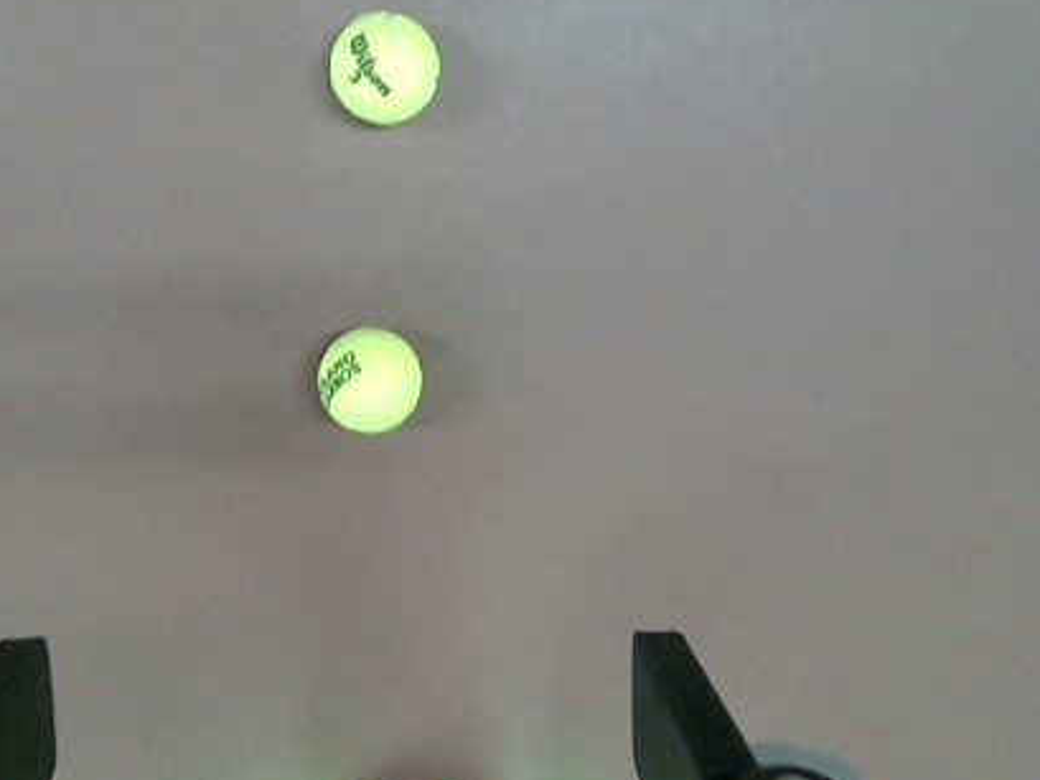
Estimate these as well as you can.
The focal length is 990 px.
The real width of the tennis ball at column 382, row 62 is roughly 6.4 centimeters.
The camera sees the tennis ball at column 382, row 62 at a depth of 58.2 centimeters.
